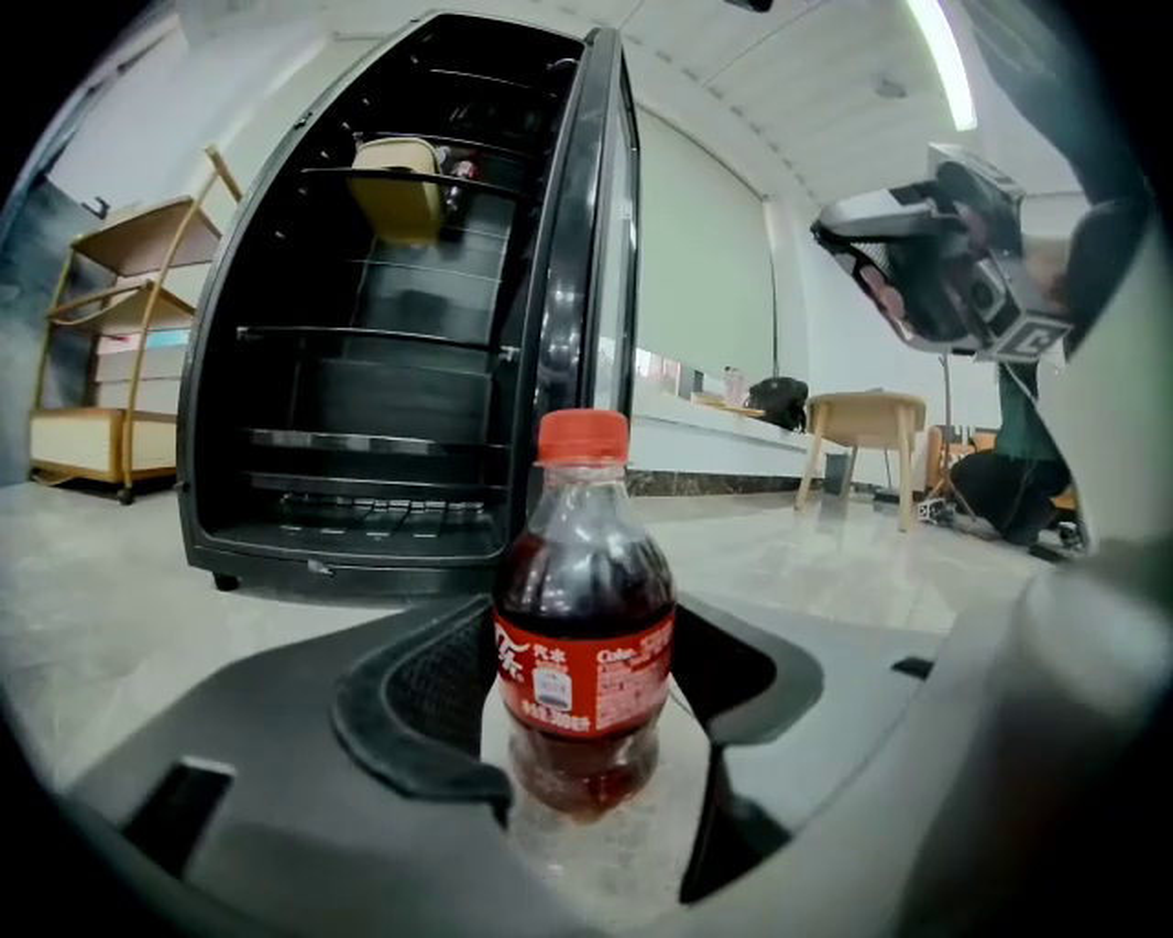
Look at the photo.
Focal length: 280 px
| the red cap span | 2.6 cm |
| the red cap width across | 1.5 cm |
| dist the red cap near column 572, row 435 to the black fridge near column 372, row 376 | 41.0 cm |
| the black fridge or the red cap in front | The red cap |
